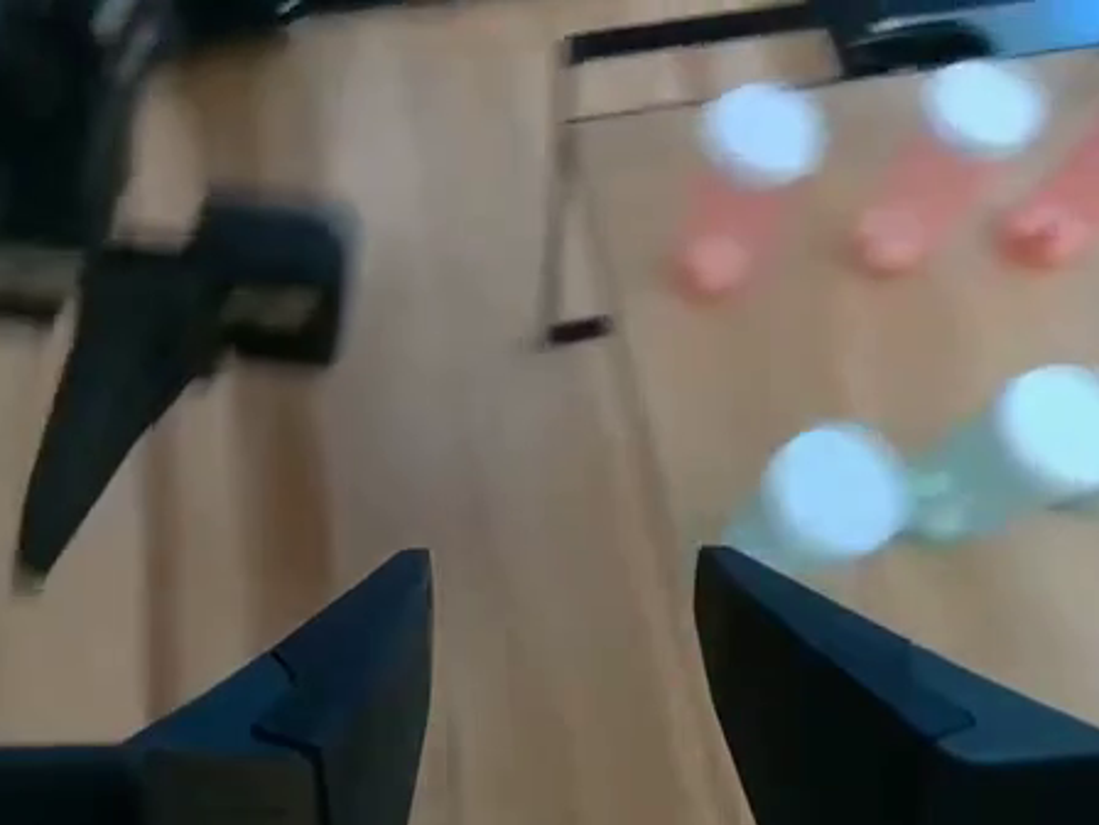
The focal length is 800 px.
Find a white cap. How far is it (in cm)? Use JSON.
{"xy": [761, 126], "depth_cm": 18.8}
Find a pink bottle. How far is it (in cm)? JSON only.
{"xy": [984, 106], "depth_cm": 18.9}
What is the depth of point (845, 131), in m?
0.262
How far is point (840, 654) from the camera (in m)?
0.073
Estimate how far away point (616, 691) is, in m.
0.339
